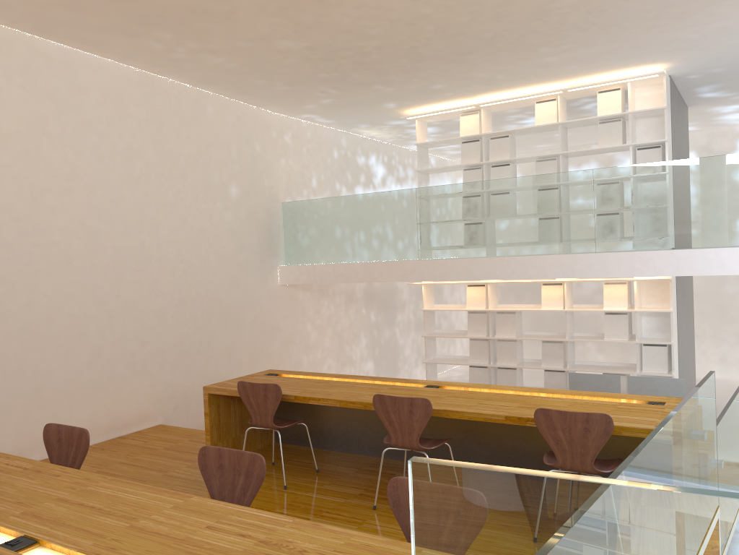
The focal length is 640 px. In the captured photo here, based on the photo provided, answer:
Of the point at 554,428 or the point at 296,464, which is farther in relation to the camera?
the point at 296,464

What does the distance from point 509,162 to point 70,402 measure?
5239 millimetres

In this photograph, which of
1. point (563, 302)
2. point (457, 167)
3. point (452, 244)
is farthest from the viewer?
point (457, 167)

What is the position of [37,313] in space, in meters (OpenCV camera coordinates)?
(-2.66, 0.29, 5.13)

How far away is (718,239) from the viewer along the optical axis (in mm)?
5333

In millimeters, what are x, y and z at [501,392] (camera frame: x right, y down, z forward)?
(857, 744, 4164)

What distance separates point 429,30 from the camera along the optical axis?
537 centimetres

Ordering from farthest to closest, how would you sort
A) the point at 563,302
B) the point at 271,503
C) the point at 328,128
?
the point at 328,128 > the point at 563,302 > the point at 271,503

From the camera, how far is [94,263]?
557 centimetres

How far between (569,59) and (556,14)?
1.09 meters

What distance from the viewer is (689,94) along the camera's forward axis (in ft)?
25.1

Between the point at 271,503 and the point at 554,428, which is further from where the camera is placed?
the point at 271,503

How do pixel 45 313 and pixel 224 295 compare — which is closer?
pixel 45 313

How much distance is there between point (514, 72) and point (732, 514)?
241 inches

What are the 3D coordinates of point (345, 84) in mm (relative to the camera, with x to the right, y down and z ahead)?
(-252, -2014, 6675)

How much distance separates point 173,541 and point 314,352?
6.19 meters

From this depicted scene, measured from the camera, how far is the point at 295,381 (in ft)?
15.6

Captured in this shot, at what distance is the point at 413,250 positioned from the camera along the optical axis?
6832 mm

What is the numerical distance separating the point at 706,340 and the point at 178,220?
27.1ft

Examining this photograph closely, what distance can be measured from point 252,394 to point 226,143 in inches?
141

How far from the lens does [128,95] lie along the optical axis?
5.91m

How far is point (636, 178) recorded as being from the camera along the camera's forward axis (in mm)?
5642

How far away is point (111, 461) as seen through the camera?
5.00 m
